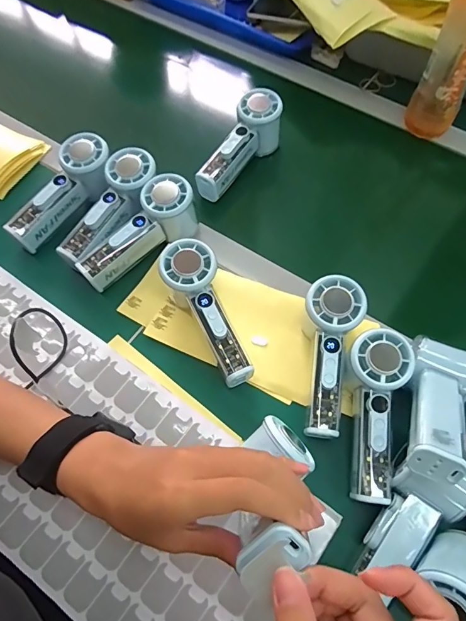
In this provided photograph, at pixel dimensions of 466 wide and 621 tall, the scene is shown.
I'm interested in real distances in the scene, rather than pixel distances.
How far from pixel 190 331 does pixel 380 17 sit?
48.3 centimetres

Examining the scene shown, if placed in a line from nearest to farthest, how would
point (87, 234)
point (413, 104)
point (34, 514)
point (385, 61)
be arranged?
point (34, 514), point (87, 234), point (413, 104), point (385, 61)

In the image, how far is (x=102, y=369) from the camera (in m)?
0.398

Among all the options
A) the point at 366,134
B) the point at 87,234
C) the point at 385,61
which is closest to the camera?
the point at 87,234

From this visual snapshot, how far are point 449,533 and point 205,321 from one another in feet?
0.940

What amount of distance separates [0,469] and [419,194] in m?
1.034

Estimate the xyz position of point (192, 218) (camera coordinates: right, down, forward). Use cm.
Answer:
(-4.9, -10.9, 49.4)

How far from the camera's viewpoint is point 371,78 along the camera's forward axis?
0.638 meters

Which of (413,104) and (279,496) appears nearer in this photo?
(279,496)

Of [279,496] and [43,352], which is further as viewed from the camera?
[43,352]

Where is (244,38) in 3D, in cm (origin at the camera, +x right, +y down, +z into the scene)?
(2.0, -43.8, 69.3)

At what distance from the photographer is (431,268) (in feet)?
3.464

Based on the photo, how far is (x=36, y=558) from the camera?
325mm

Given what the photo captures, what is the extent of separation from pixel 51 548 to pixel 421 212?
104.5cm

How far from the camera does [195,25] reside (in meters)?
0.729

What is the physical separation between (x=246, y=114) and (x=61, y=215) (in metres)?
0.263

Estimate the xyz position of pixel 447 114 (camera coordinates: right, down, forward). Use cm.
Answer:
(28.5, -25.6, 54.2)

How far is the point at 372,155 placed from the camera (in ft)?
3.207

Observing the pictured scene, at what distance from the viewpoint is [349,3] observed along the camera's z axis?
56.2 centimetres

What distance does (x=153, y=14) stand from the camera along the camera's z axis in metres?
0.745

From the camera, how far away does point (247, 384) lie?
0.406 metres

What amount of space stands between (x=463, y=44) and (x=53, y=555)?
678 mm

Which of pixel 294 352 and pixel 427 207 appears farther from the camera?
pixel 427 207
